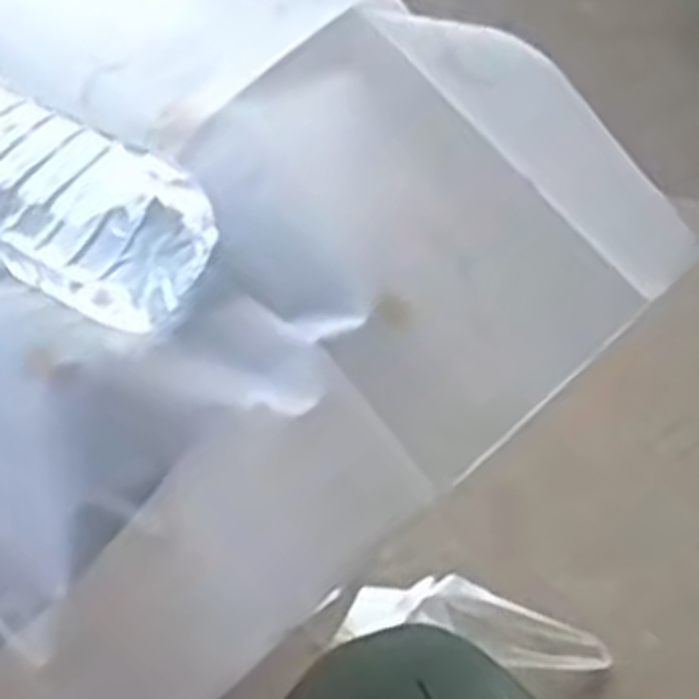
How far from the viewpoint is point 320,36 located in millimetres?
584

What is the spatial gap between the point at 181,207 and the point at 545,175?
0.152 m

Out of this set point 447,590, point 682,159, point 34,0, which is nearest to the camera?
point 34,0

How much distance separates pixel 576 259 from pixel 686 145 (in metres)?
0.773

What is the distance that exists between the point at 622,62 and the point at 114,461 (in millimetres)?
1057

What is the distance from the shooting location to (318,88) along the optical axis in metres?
0.577

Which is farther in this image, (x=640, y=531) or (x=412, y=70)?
(x=640, y=531)

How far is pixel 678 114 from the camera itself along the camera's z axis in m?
1.389

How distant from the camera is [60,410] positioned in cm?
50.1

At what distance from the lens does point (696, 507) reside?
1040mm

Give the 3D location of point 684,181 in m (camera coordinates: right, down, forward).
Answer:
(0.307, -0.154, 1.294)

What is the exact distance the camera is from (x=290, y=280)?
1.755 ft

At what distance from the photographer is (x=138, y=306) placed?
1.727ft

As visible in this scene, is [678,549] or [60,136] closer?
[60,136]

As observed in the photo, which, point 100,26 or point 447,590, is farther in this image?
point 447,590

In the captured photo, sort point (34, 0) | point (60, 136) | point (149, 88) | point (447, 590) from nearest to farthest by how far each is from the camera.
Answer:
point (60, 136) < point (149, 88) < point (34, 0) < point (447, 590)

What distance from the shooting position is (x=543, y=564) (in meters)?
1.054

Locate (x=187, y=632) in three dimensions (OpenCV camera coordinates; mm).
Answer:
(-58, 102, 490)

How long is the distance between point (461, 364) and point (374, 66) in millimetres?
135

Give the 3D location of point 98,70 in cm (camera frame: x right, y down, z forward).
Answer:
(-11.1, -12.3, 61.1)

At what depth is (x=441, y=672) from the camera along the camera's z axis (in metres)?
0.538

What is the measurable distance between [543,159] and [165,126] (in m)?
0.158

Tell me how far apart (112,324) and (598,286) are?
19.5cm
